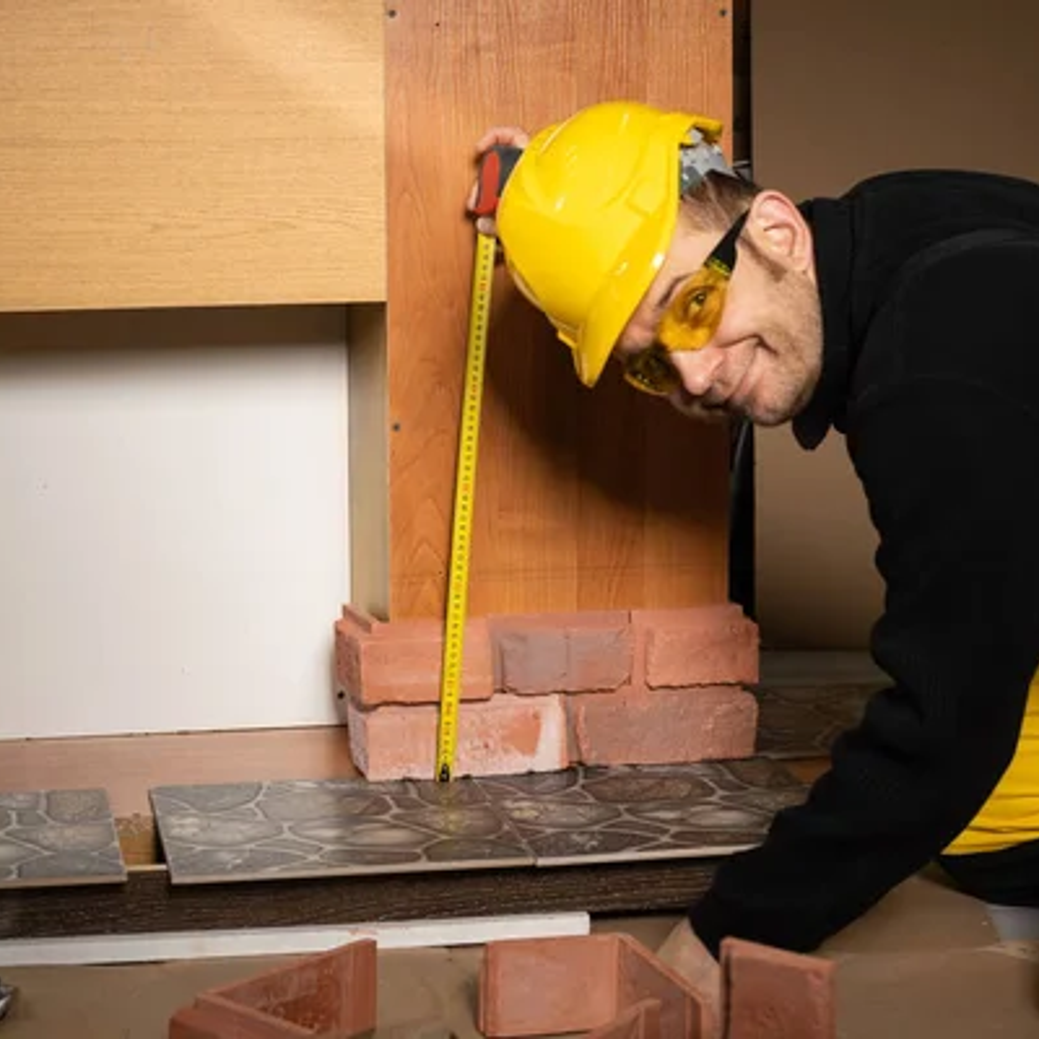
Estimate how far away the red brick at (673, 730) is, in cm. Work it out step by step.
Opposite edges: (568, 729), (758, 720)
True size ≈ 29.5 cm
Size in pixels = √((758 - 568)² + (729 - 720)²) = 190 px
Focal length ≈ 1930 px
Depth = focal length × true size / size in pixels = 1930 × 29.5 / 190 = 299.7 cm
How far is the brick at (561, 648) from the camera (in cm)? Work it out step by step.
Opposite edges: (492, 653), (633, 646)
True size ≈ 21.6 cm
Size in pixels = √((633 - 492)² + (653 - 646)²) = 141 px
Depth = focal length × true size / size in pixels = 1930 × 21.6 / 141 = 295.7 cm
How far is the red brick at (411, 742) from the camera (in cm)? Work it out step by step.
Opposite edges: (347, 744), (569, 728)
True size ≈ 34.1 cm
Size in pixels = √((569 - 347)² + (744 - 728)²) = 223 px
Depth = focal length × true size / size in pixels = 1930 × 34.1 / 223 = 295.1 cm
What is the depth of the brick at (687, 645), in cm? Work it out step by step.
Opposite edges: (635, 649), (760, 643)
True size ≈ 19.3 cm
Size in pixels = √((760 - 635)² + (649 - 643)²) = 125 px
Depth = focal length × true size / size in pixels = 1930 × 19.3 / 125 = 298.0 cm
